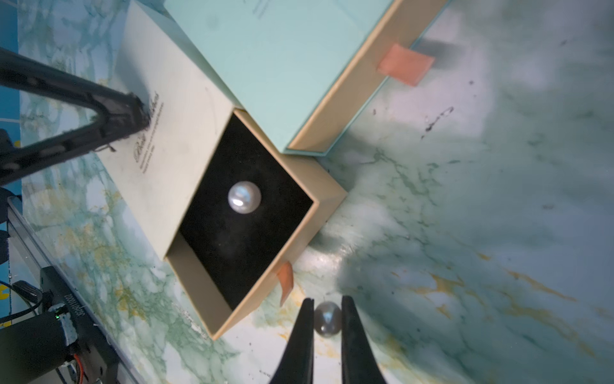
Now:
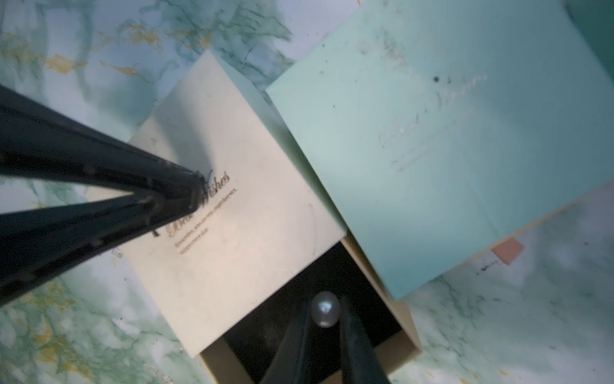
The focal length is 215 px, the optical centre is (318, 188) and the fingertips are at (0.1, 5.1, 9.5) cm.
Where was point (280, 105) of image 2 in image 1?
[173, 13]
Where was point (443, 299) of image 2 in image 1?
[390, 179]
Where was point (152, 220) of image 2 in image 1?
[103, 134]
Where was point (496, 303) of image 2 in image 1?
[454, 167]
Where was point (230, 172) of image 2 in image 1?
[157, 89]
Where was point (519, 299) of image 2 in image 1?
[483, 152]
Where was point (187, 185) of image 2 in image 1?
[122, 102]
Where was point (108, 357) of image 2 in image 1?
[152, 300]
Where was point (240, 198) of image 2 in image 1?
[167, 109]
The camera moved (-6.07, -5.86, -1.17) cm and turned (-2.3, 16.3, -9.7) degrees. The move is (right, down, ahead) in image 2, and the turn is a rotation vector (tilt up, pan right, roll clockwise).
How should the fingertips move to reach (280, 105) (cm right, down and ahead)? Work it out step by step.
In image 1: (173, 13)
Lens distortion: small
Without the rotation = (173, 13) rotated by (2.3, -16.3, 9.7) degrees = (98, -89)
Parallax in y = -89 - 105 = -194 px
Pixels from centre = -89 - 188 = -277 px
Depth = (focal length · move down - pixels from centre · move ahead) / parallax = (215 · (-5.86) - (-277) · (-1.17)) / (-194) = (-1259.9 - 324.09) / (-194) = -1583.99 / (-194) = 8.2 cm
Right of the camera ≈ -1.5 cm
Down from the camera ≈ -2.9 cm
Offset = (right, down, depth) - fingertips = (-1.5, -2.9, 8.2) - (0.1, 5.1, 9.5) = (-1.6, -8.0, -1.3) cm
Between the fingers? no
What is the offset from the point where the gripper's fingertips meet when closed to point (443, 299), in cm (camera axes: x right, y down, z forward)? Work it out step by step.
In image 1: (390, 179)
Lens distortion: small
Without the rotation = (390, 179) rotated by (2.3, -16.3, 9.7) degrees = (328, 178)
Parallax in y = 178 - 299 = -121 px
Pixels from centre = 178 - 188 = -10 px
Depth = (focal length · move down - pixels from centre · move ahead) / parallax = (215 · (-5.86) - (-10) · (-1.17)) / (-121) = (-1259.9 - 11.7) / (-121) = -1271.6 / (-121) = 10.5 cm
Right of the camera ≈ 6.1 cm
Down from the camera ≈ 5.1 cm
Offset = (right, down, depth) - fingertips = (6.1, 5.1, 10.5) - (0.1, 5.1, 9.5) = (6.0, 0.0, 1.0) cm
Between the fingers? no
